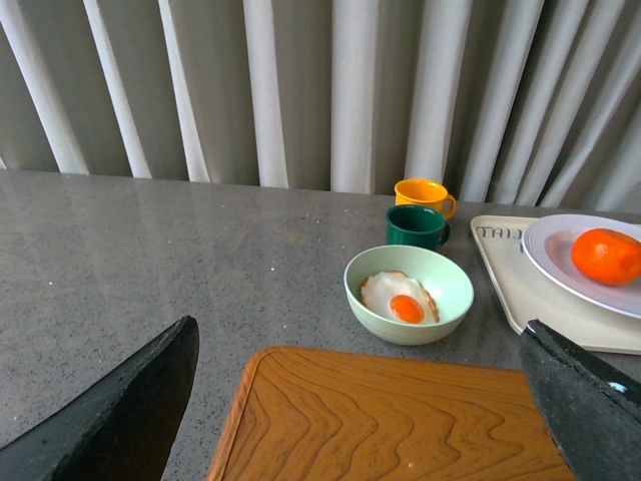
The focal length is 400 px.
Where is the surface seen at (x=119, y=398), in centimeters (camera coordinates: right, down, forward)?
(-3.5, 2.6, 6.9)

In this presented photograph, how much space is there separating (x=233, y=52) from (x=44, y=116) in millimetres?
360

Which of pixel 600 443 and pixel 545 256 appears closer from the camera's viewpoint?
pixel 600 443

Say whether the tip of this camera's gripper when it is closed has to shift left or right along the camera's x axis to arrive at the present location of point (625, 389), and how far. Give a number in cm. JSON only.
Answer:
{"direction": "right", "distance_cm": 4.7}

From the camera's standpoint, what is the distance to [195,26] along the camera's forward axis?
572 mm

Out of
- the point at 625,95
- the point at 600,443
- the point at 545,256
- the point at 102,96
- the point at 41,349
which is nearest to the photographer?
the point at 600,443

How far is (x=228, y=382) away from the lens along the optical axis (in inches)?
14.15

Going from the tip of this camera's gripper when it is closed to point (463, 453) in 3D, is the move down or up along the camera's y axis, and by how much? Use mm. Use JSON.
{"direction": "down", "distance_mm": 133}

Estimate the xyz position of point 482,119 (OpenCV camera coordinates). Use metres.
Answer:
(0.249, -0.194, 0.610)

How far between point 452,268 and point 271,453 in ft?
0.849

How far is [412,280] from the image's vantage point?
456 millimetres

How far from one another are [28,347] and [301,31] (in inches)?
20.73

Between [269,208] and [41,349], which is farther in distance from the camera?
[269,208]

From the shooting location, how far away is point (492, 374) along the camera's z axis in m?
0.360

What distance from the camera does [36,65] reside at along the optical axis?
63.2 centimetres

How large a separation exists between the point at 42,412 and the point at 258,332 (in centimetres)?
19.5

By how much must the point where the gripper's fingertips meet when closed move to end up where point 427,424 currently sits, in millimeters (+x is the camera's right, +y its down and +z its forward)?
(76, 120, 214)

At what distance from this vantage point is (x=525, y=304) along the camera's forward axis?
458 millimetres

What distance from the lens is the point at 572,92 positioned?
55.5cm

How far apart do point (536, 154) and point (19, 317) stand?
73.1cm

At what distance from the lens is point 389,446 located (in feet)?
0.980

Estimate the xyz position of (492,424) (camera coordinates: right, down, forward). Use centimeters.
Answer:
(13.7, 14.1, 31.5)

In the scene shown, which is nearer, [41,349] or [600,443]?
[600,443]

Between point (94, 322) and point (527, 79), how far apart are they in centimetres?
64.8

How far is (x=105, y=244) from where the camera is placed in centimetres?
56.1

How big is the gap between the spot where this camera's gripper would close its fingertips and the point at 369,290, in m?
0.332

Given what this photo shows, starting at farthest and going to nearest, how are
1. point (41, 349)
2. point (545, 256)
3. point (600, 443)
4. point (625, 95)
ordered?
point (625, 95)
point (545, 256)
point (41, 349)
point (600, 443)
